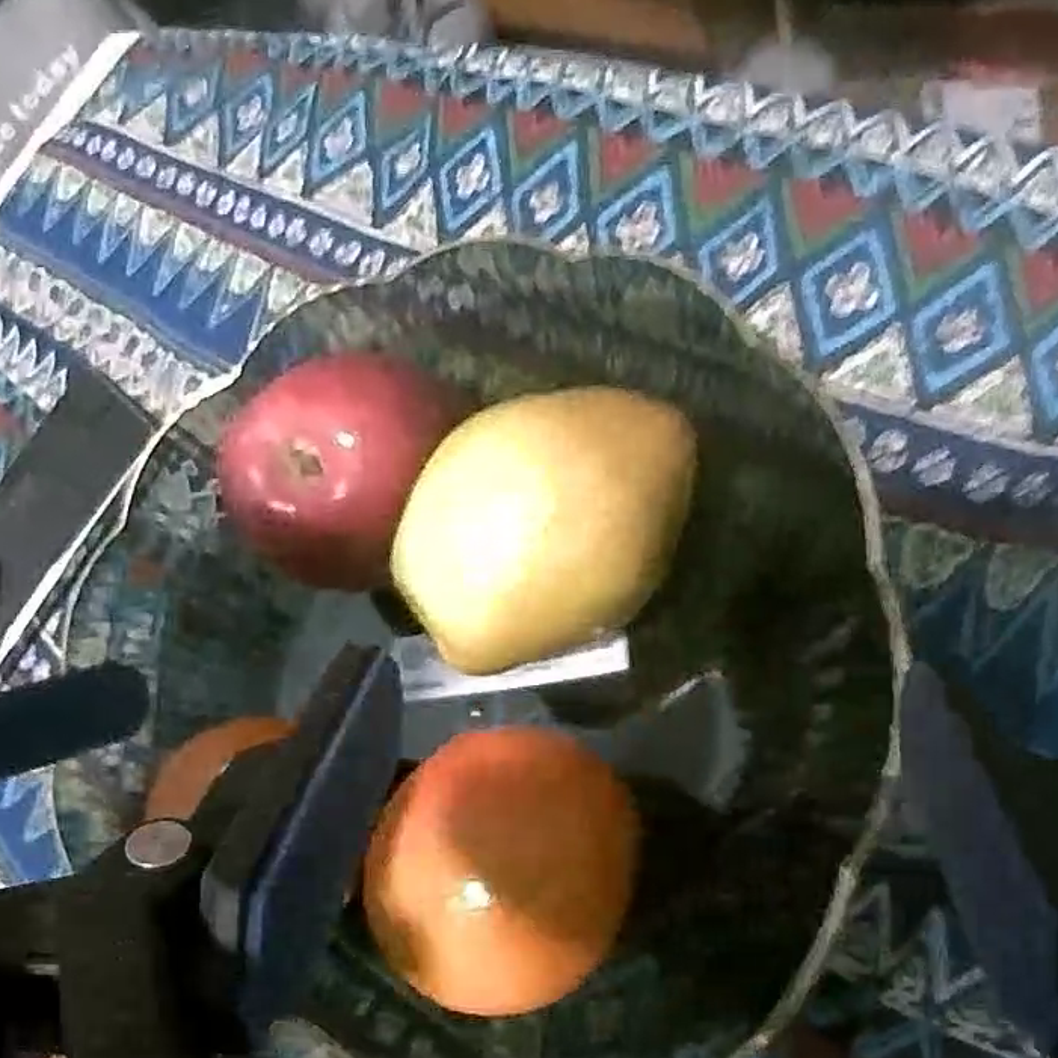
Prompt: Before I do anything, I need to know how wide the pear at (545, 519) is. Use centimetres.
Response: 7.3

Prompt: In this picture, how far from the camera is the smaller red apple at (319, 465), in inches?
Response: 9.0

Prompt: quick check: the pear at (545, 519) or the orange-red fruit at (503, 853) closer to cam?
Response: orange-red fruit

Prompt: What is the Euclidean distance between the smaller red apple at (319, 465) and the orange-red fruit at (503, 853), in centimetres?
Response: 11.3

